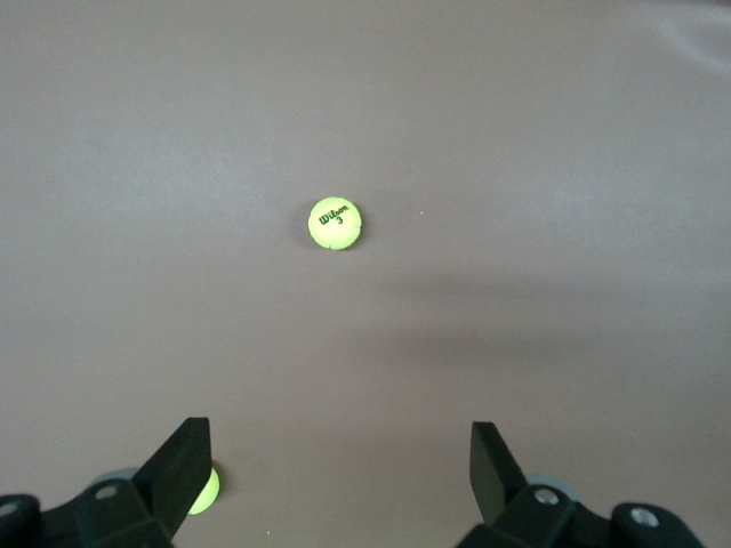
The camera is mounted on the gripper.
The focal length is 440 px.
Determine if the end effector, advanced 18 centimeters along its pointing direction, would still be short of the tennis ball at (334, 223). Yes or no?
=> yes
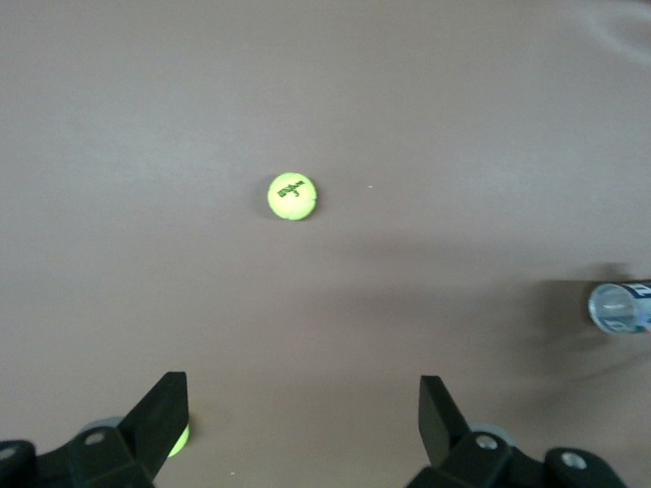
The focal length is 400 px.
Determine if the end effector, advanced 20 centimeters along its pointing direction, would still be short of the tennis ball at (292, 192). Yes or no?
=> yes
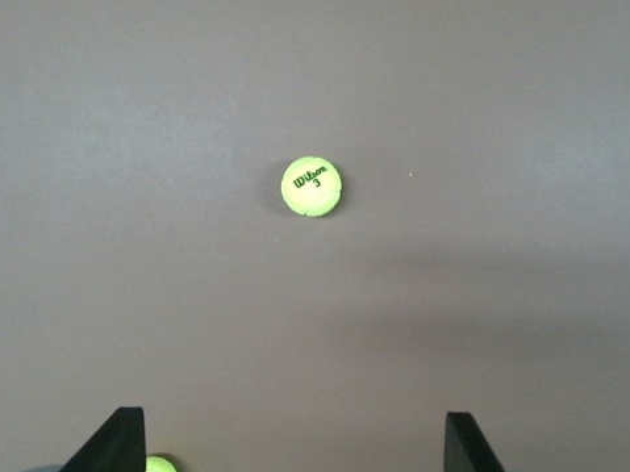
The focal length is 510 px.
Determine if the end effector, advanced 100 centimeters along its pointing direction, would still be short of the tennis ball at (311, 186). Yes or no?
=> no
